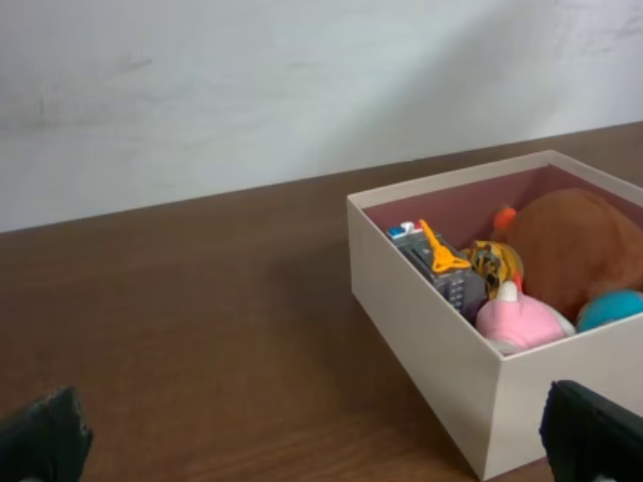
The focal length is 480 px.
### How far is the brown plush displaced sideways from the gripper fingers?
Right 17.4 cm.

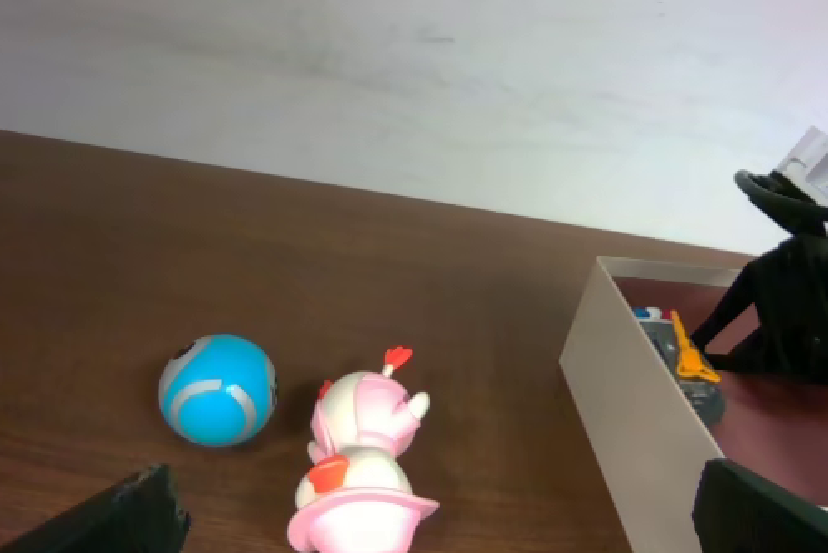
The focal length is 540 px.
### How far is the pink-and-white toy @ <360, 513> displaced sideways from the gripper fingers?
Left 3.5 cm.

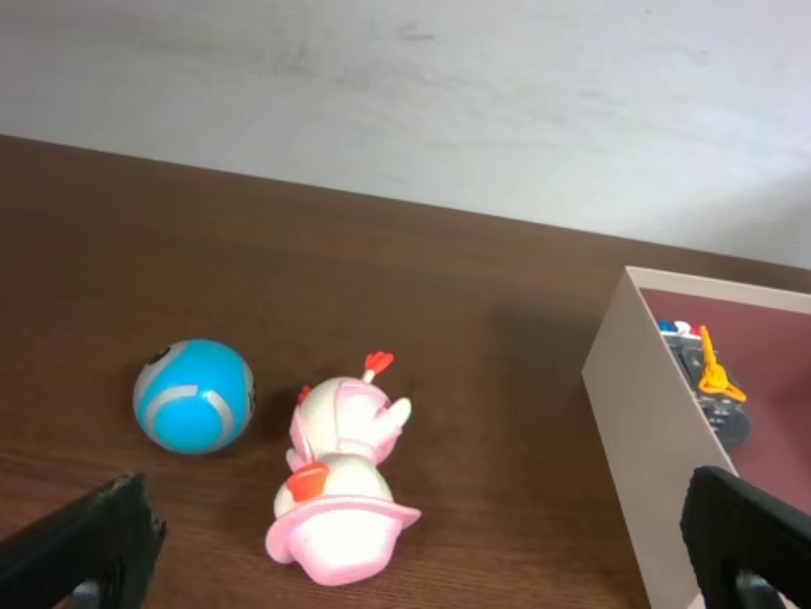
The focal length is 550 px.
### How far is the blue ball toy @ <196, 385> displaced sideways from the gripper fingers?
Left 11.1 cm.

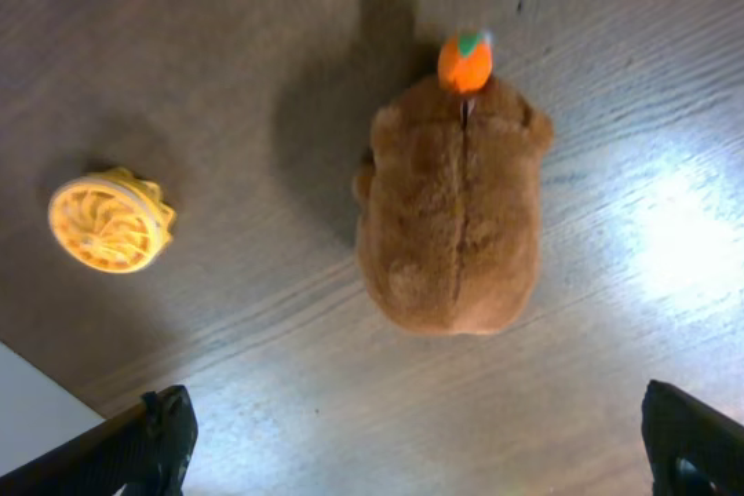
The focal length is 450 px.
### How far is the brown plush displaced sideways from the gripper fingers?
Right 1.3 cm.

